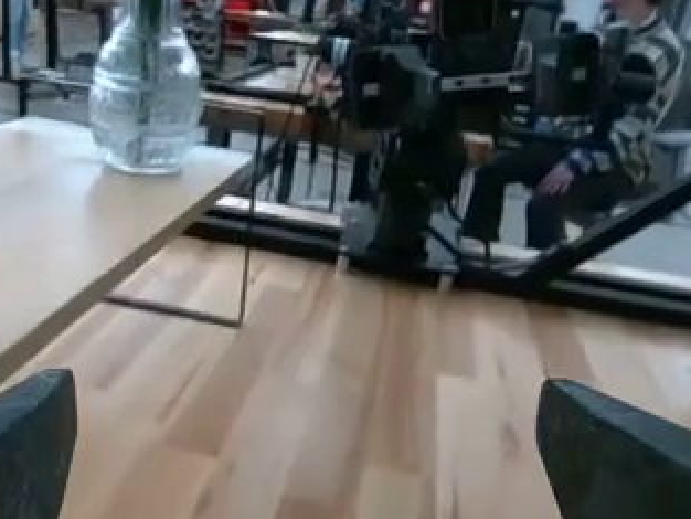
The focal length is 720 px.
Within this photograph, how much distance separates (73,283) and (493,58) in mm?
417

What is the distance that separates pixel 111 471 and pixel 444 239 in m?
0.494

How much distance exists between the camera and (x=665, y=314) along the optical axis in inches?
30.33

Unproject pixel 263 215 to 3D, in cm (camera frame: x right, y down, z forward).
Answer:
(-10.0, -5.2, 85.1)

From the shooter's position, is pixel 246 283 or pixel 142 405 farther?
pixel 246 283

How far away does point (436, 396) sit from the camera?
0.550m

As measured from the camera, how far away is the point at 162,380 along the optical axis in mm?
506

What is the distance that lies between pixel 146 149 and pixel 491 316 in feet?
1.303

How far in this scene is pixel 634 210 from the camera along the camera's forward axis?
2.440 ft

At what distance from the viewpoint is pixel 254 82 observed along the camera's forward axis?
2.222 m

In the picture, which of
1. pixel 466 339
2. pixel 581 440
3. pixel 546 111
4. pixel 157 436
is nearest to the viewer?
pixel 581 440

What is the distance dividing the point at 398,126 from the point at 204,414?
26.4 centimetres

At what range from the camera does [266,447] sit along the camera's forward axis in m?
0.452

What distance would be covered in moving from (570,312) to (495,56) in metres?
0.290

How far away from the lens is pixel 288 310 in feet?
2.141

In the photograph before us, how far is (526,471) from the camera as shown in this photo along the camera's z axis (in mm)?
476

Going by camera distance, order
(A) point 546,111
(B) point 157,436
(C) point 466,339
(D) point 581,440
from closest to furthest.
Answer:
(D) point 581,440 → (B) point 157,436 → (A) point 546,111 → (C) point 466,339

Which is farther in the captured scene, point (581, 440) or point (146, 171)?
point (146, 171)

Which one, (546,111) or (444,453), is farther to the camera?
(546,111)

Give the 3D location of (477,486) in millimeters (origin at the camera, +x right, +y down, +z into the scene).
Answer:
(80, 141, 451)

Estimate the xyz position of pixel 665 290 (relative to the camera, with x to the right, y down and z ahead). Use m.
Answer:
(0.339, 0.035, 0.814)

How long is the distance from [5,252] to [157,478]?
0.564ft

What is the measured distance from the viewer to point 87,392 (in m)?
0.473
